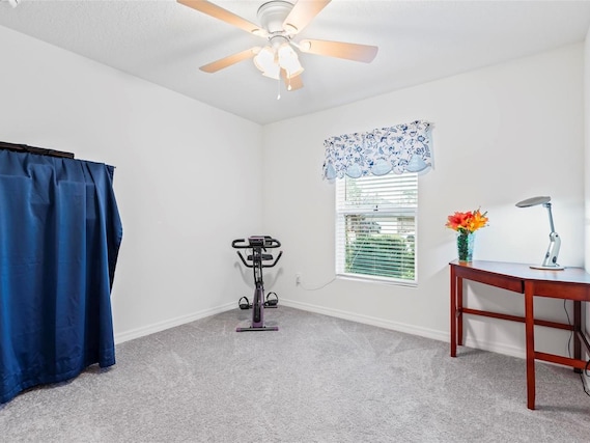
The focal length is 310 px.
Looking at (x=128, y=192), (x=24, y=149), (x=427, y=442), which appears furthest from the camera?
(x=128, y=192)

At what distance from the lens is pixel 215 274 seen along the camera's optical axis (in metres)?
3.64

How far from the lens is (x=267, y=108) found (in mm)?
3652

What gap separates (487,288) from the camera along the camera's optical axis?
8.76ft

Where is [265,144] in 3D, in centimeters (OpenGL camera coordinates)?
(-40, 104, -426)

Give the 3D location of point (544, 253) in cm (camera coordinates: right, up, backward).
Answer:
(192, -25, -245)

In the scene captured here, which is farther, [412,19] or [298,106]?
[298,106]

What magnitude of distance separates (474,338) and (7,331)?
338 centimetres

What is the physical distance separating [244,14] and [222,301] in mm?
2900

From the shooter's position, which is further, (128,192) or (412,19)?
(128,192)

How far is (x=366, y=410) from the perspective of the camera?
1815 mm

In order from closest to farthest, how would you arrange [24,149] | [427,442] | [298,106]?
1. [427,442]
2. [24,149]
3. [298,106]

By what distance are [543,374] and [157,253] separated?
3301mm

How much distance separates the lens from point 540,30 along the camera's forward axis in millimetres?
2194

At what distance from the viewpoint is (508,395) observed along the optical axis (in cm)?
196

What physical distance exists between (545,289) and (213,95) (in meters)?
3.25

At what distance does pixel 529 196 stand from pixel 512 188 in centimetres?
13

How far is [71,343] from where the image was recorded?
2080 mm

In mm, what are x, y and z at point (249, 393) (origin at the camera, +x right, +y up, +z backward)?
(-290, -1087, -1980)

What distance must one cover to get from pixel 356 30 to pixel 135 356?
9.72 feet

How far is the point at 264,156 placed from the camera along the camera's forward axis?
14.0 ft

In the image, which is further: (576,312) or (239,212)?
(239,212)

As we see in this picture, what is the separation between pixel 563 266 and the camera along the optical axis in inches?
93.2
